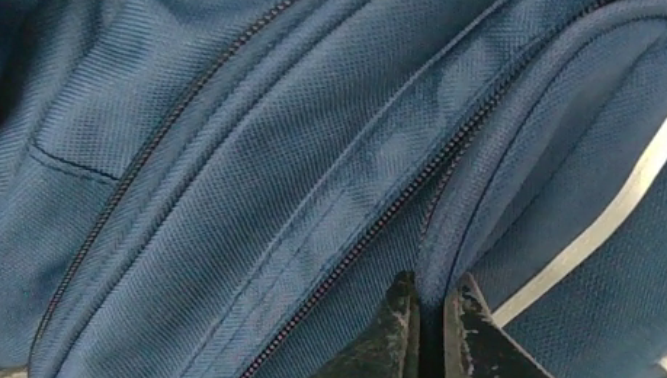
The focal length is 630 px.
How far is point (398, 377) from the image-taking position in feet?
0.279

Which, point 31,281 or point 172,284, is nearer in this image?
point 172,284

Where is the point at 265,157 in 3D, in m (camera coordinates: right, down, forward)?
(-0.013, -0.006, 0.135)

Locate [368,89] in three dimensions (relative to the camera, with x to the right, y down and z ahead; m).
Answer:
(0.008, -0.021, 0.131)

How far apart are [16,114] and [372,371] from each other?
0.395 feet

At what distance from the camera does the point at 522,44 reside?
0.125 m

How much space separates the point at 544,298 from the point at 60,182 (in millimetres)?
119

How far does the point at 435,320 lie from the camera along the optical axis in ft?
0.347

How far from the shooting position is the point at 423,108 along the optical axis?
0.129 metres

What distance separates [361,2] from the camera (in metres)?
0.126

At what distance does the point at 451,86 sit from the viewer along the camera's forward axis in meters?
0.128

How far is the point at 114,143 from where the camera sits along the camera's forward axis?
6.11 inches

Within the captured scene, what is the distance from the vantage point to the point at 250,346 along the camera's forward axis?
0.144 meters

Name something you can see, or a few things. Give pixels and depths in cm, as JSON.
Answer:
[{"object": "reflective strip", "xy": [628, 199], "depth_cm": 14.0}]

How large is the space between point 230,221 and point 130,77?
41mm

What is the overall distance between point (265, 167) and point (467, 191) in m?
0.043

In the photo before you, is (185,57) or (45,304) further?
(45,304)

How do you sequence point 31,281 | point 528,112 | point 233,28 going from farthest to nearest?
1. point 31,281
2. point 233,28
3. point 528,112
